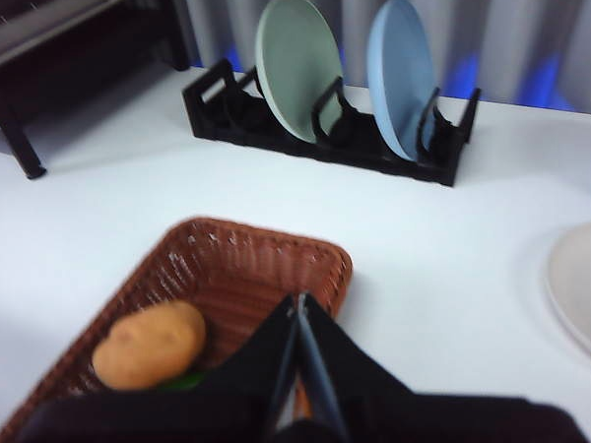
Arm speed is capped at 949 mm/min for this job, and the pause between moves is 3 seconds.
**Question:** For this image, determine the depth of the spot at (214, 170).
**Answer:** 64.8 cm

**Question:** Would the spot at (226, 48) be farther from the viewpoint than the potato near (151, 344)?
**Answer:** Yes

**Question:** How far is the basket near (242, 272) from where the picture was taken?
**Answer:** 46.6 cm

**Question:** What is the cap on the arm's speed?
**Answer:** 949 mm/min

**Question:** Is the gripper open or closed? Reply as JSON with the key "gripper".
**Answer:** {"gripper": "closed"}

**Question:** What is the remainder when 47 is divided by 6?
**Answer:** 5

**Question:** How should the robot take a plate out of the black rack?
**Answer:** Grip the rim gently and lift straight up.

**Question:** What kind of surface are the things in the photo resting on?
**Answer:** They are resting on a plain white tabletop.

